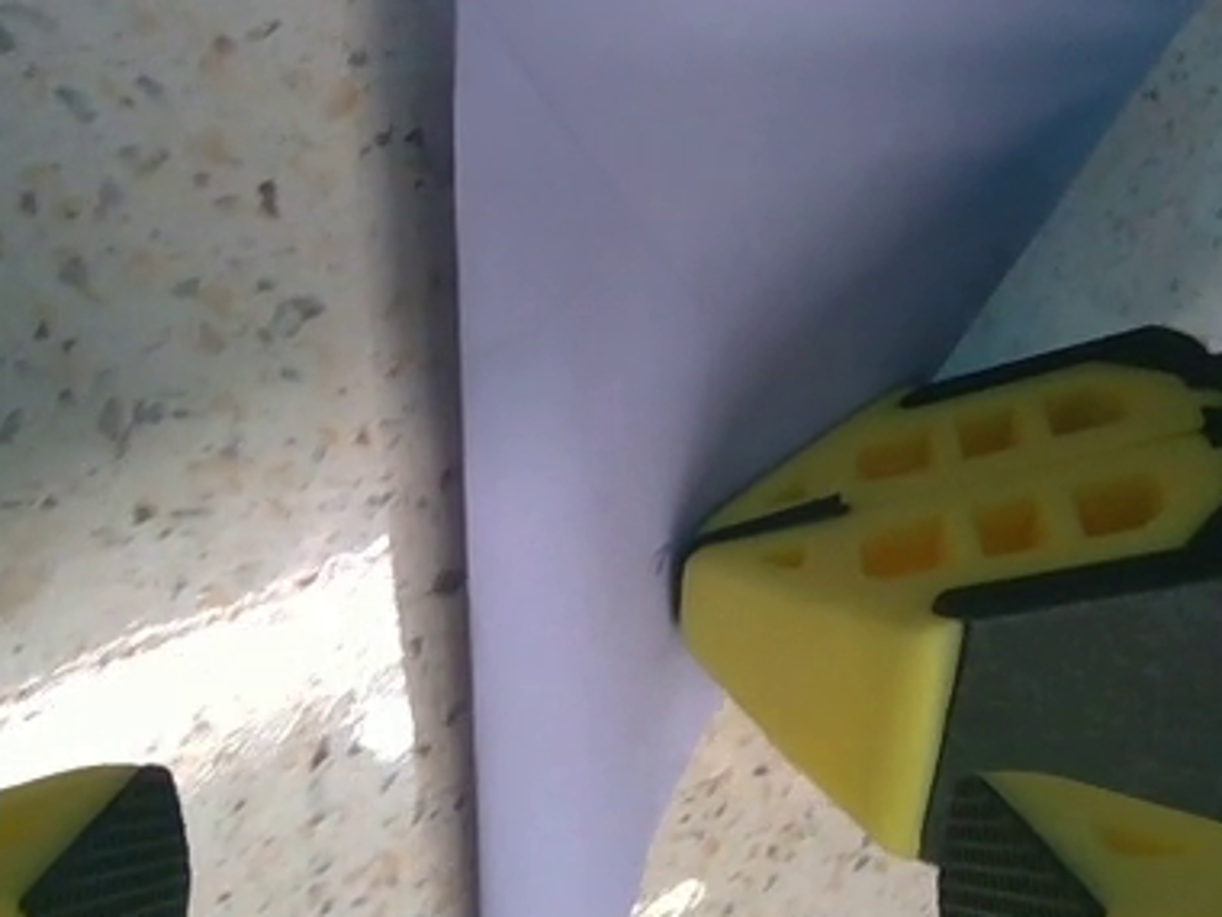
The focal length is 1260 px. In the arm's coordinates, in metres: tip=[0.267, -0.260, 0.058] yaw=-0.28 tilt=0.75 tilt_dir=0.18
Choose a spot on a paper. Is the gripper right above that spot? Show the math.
Paper: pixel (811, 11)
Spot straight below the gripper: (268, 643)
Gap right in the picture ≈ 0.072 m
Gap up in the picture ≈ 0.068 m
Picture right, in the arm's axes = (cos(yaw), sin(yaw)) = (cos(-0.28), sin(-0.28)) = (0.961, -0.276)
Picture up, in the arm's axes = (-sin(yaw), cos(yaw)) = (0.276, 0.961)
Move = gap right * picture right + gap up * picture up = 0.072 * (0.961, -0.276) + 0.068 * (0.276, 0.961) = (0.088, 0.045) m
New position = tip + move = (0.267, -0.260) + (0.088, 0.045) = (0.355, -0.215) m
Length of the move = sqrt(0.088^2 + 0.045^2) = 0.099 m
Lined up (within 0.02 m)? 0.099 >= 0.02, so no
